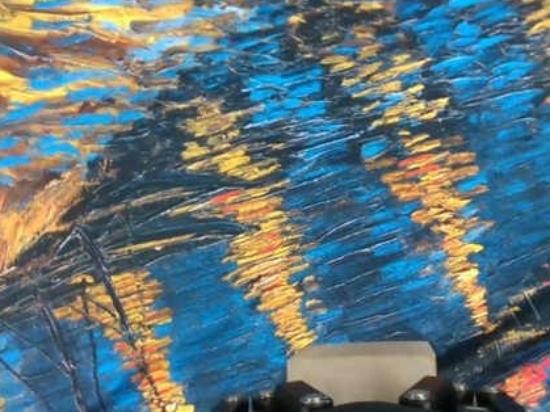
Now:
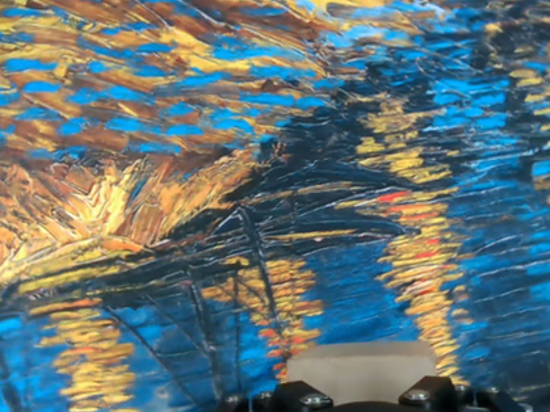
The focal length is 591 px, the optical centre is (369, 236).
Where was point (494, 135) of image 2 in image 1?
[317, 123]
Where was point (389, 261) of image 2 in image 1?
[233, 260]
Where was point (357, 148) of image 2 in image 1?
[183, 154]
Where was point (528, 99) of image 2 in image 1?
[344, 83]
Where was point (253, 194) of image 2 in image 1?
[87, 212]
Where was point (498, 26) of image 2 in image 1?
[300, 17]
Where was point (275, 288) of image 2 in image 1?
[123, 301]
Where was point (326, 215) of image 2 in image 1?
[162, 224]
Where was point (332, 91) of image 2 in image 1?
[148, 102]
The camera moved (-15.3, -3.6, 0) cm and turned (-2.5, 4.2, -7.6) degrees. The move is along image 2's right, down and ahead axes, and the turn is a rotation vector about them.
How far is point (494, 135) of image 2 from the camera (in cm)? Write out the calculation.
Same point in image 1: (317, 123)
Lens distortion: small
With the camera's turn undone = (317, 123) rotated by (2.5, -4.2, 7.6) degrees = (290, 86)
Parallax in x = 290 − 494 = -204 px
Pixels from centre = 290 − 369 = -79 px
Depth = (focal length × move right − pixels from centre × move ahead) / parallax = (591 × (-15.3) − (-79) × 0) / (-204) = (-9042.3 − 0) / (-204) = -9042.3 / (-204) = 44.3 cm
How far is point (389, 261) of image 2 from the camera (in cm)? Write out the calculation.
Same point in image 1: (233, 260)
Lens distortion: small
With the camera's turn undone = (233, 260) rotated by (2.5, -4.2, 7.6) degrees = (186, 213)
Parallax in x = 186 − 389 = -203 px
Pixels from centre = 186 − 369 = -183 px
Depth = (focal length × move right − pixels from centre × move ahead) / parallax = (591 × (-15.3) − (-183) × 0) / (-203) = (-9042.3 − 0) / (-203) = -9042.3 / (-203) = 44.5 cm
